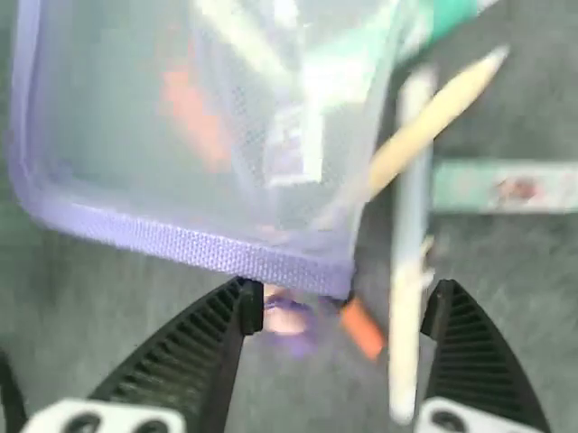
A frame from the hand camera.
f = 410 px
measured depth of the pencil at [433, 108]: 14.5 cm
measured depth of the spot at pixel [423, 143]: 14.9 cm
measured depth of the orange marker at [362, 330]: 16.9 cm
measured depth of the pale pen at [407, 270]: 16.2 cm
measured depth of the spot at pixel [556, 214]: 16.3 cm
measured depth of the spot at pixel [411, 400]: 17.4 cm
